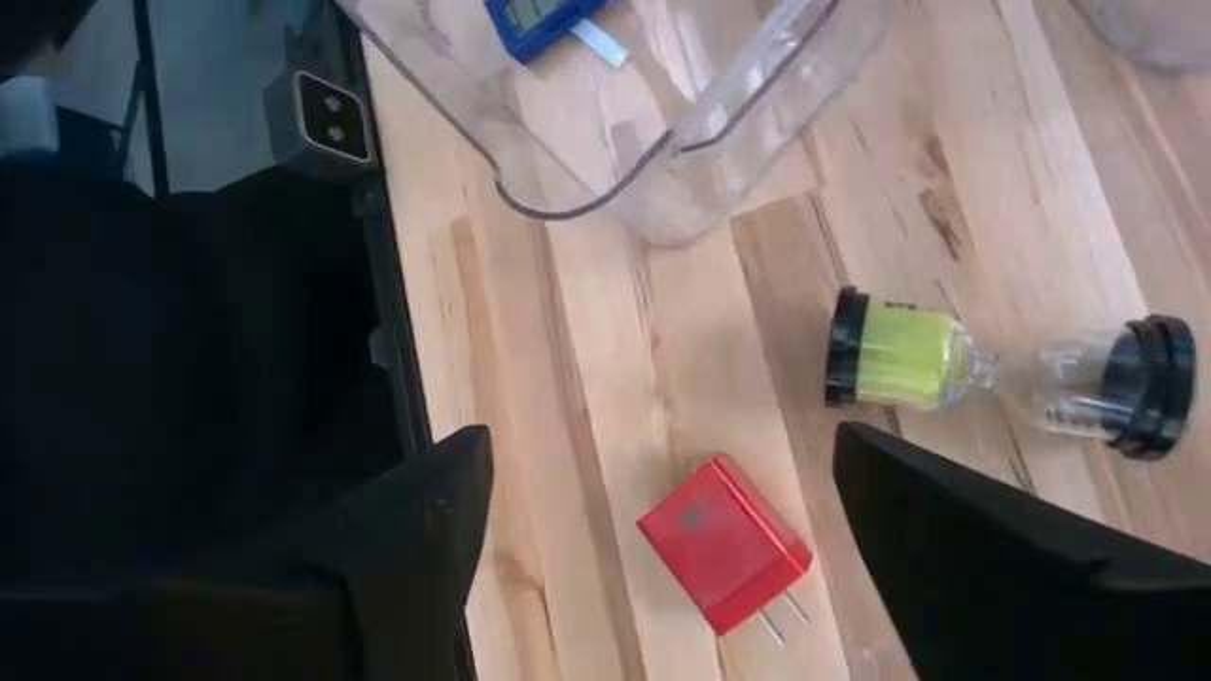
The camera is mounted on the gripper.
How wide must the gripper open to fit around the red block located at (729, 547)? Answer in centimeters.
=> 4.5 centimeters
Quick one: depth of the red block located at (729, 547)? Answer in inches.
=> 9.2 inches
